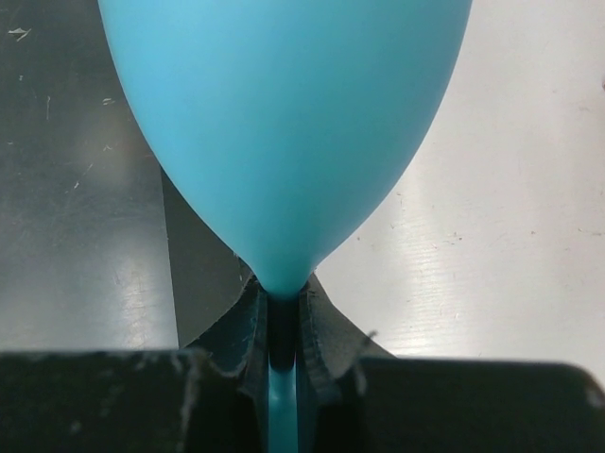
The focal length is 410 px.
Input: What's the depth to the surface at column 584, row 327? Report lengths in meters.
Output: 0.308
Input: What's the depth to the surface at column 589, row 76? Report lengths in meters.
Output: 0.322
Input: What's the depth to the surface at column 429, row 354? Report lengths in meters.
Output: 0.326
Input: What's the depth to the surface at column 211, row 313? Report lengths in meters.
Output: 0.363
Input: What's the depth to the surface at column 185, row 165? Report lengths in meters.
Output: 0.087
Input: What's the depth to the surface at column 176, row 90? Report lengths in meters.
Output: 0.077
